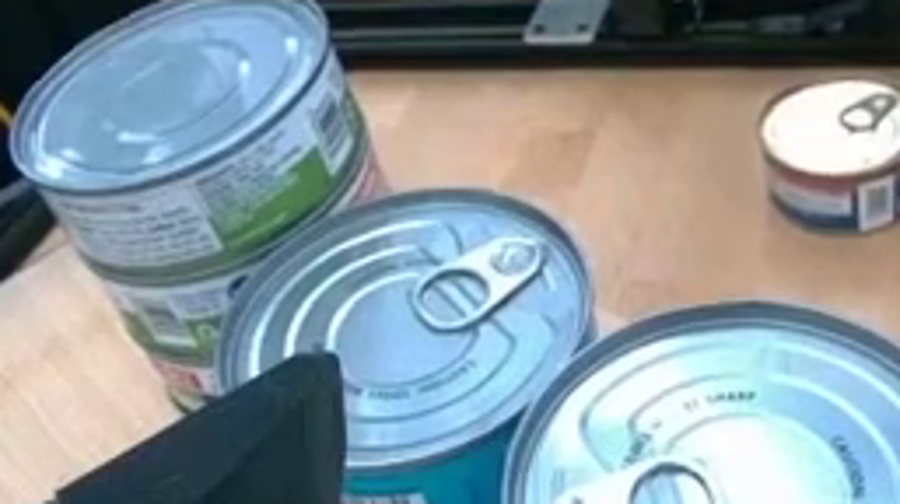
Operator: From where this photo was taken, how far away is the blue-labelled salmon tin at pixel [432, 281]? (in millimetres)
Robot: 266 mm
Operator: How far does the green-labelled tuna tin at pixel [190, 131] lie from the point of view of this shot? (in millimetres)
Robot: 274 mm
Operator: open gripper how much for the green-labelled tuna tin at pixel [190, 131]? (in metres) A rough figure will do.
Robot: 0.08 m
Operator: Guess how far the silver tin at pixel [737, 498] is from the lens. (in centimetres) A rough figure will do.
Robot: 20 cm
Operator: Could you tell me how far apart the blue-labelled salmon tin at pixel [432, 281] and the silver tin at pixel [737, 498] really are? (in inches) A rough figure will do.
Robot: 4 in
